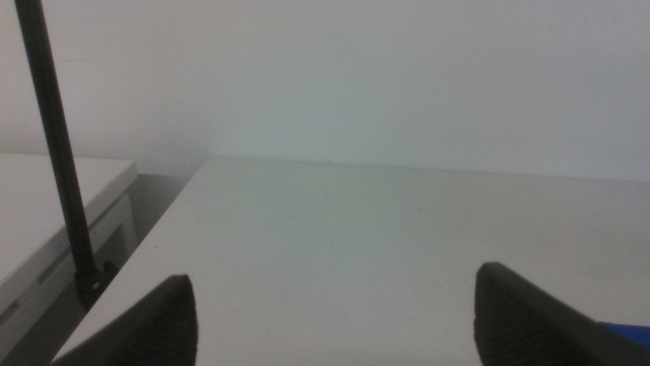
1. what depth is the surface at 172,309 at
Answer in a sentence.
The depth at the surface at 172,309 is 10.0 centimeters.
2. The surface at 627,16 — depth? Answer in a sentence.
The surface at 627,16 lies at roughly 54.4 centimeters from the camera.
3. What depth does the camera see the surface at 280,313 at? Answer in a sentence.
The range from the camera to the surface at 280,313 is 37.7 centimeters.
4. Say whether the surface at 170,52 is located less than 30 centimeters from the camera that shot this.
no
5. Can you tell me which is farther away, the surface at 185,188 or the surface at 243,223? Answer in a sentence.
Between the surface at 185,188 and the surface at 243,223, the object deeper in the scene is the surface at 185,188.
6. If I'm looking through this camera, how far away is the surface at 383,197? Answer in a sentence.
From the lens, the surface at 383,197 is about 57.4 centimeters away.
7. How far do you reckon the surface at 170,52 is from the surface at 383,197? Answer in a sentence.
The estimated distance from the surface at 383,197 to the surface at 170,52 is 33.8 centimeters.
